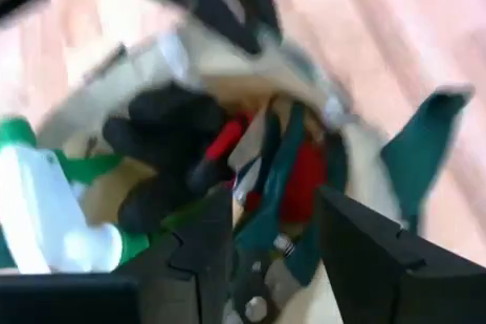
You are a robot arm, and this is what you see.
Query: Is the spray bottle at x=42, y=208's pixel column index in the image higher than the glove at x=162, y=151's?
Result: no
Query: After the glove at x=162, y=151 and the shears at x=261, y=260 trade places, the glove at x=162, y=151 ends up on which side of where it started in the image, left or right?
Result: right
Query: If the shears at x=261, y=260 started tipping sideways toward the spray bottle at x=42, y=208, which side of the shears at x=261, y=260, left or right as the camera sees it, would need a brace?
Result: left
